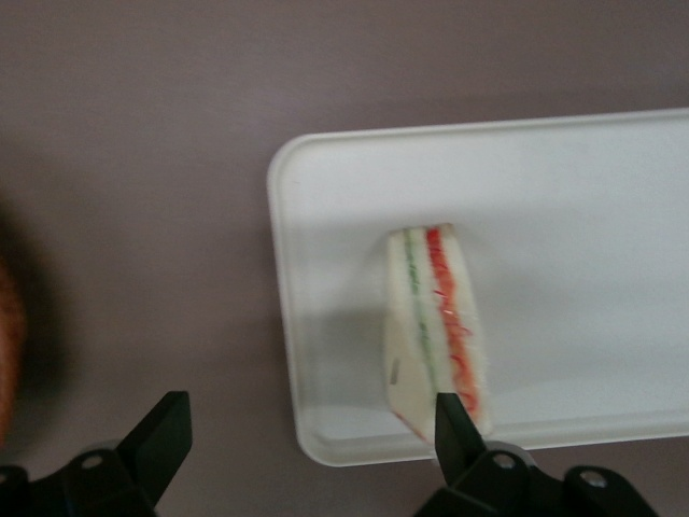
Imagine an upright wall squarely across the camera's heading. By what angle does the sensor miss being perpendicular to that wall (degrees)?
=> 13
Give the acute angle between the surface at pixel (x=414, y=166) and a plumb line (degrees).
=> 90
